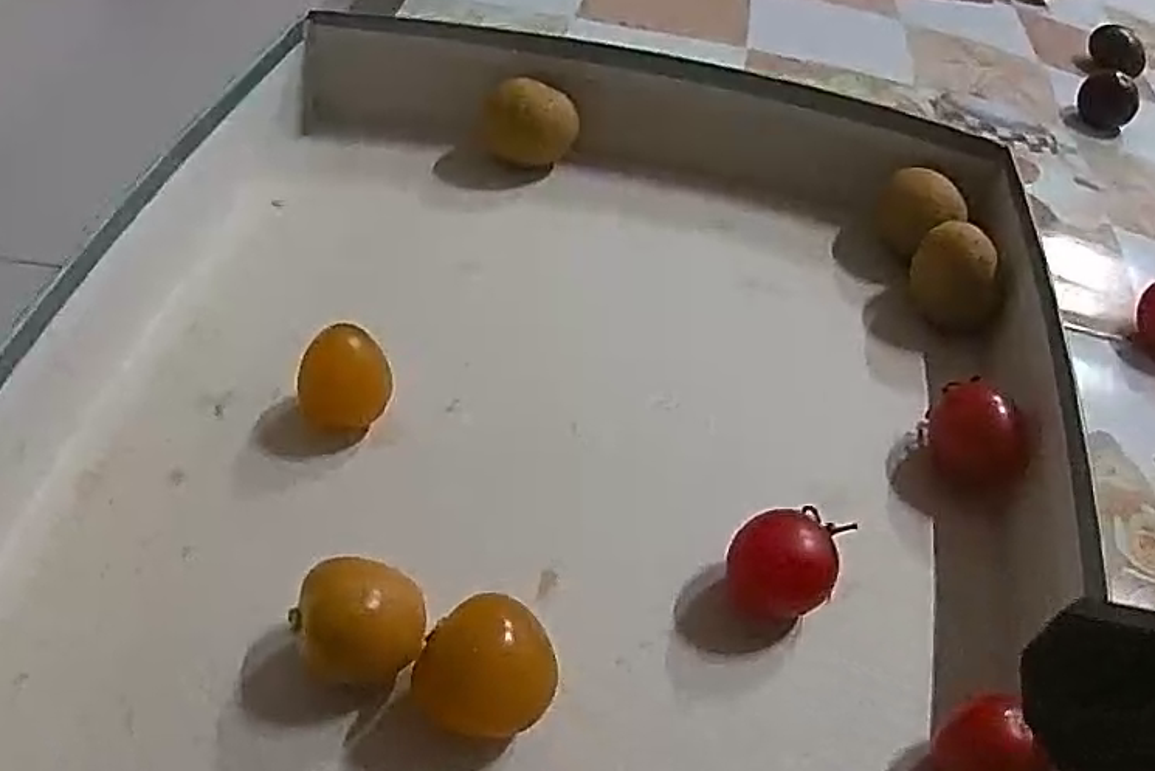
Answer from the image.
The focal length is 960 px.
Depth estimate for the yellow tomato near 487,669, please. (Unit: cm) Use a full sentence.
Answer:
Seen from the camera, the yellow tomato near 487,669 lies at a depth of 14.4 centimeters.
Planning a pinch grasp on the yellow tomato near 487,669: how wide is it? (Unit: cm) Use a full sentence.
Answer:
The true width of the yellow tomato near 487,669 is 2.2 centimeters.
